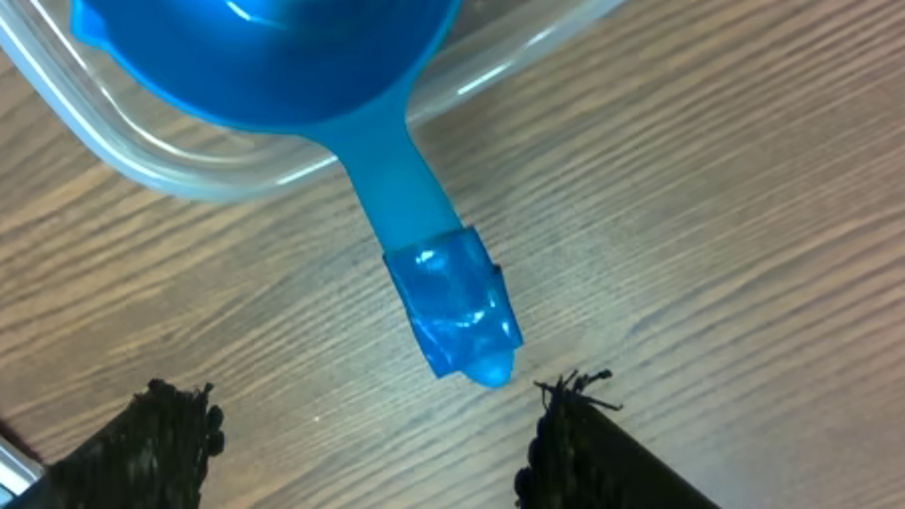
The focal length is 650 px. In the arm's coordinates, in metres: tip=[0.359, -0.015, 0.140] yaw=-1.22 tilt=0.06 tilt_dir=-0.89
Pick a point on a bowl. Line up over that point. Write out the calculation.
Bowl: pixel (95, 87)
Where the gripper would land: (362, 212)
Error right in the image: about -0.064 m
Error up in the image: about 0.028 m
Image right, in the arm's axes = (cos(yaw), sin(yaw)) = (cos(-1.22), sin(-1.22)) = (0.344, -0.939)
Image up, in the arm's axes = (-sin(yaw), cos(yaw)) = (0.939, 0.344)
Move = error right * image right + error up * image up = -0.064 * (0.344, -0.939) + 0.028 * (0.939, 0.344) = (0.004, 0.070) m
Target = tip + move = (0.359, -0.015) + (0.004, 0.070) = (0.363, 0.055) m
Length of the move = sqrt(0.004^2 + 0.070^2) = 0.070 m
Already lined up (within 0.02 m)? 0.070 >= 0.02, so no
